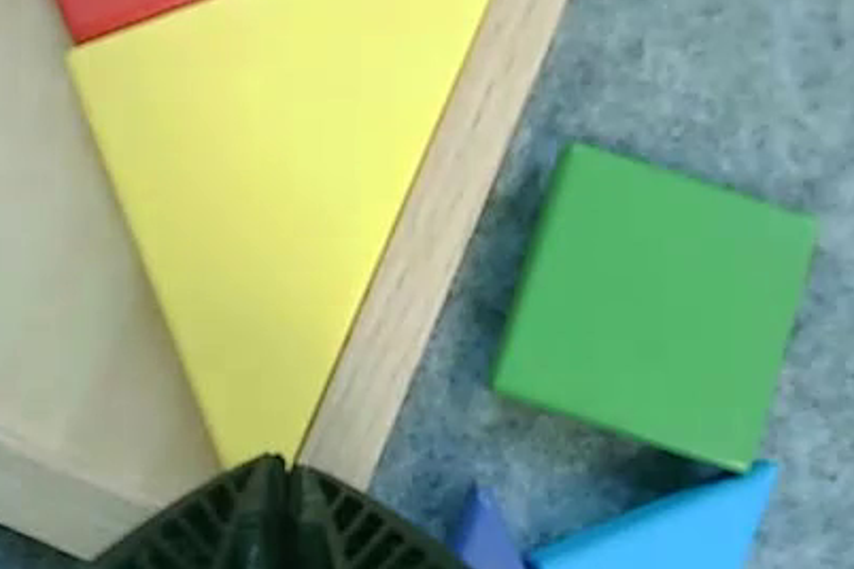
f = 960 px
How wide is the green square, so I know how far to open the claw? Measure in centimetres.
Approximately 3.5 cm.
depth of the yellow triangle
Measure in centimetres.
Approximately 12.8 cm.
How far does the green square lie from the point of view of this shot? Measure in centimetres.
Approximately 12.6 cm.
